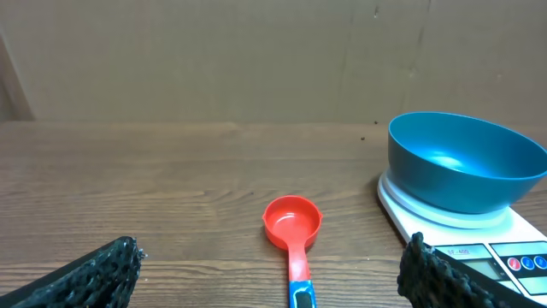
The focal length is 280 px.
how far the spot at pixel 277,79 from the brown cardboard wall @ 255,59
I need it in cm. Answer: 5.8
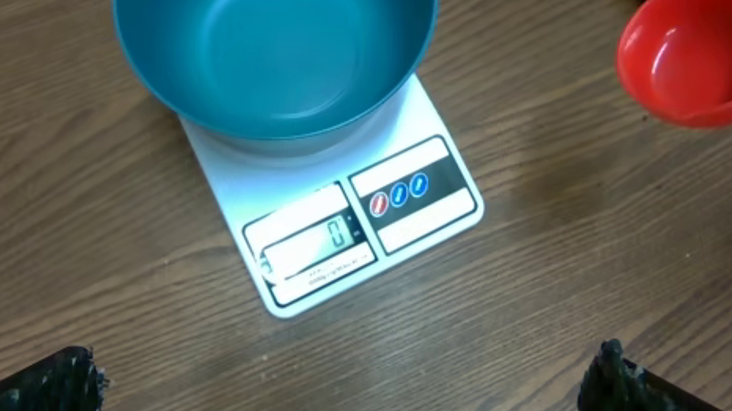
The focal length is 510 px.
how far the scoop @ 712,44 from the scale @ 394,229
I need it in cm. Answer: 18.6
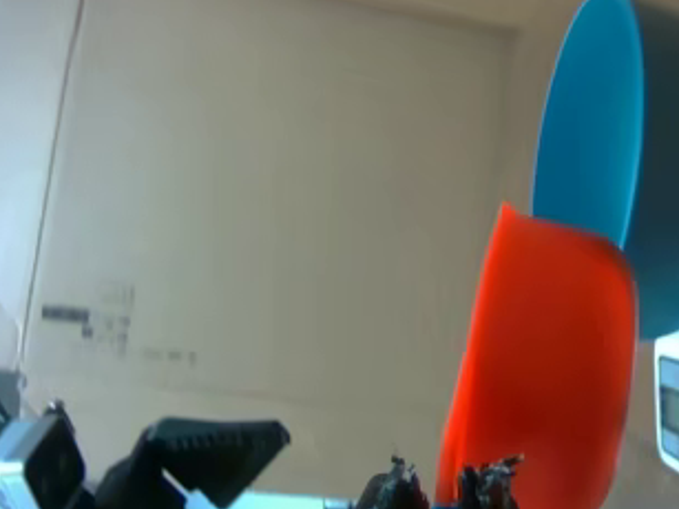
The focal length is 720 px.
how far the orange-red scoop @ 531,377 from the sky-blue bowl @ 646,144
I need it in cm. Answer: 15.7
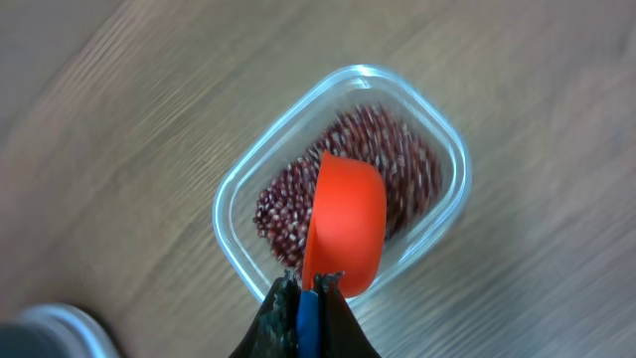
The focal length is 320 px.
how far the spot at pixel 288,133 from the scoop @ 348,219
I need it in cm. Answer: 11.0
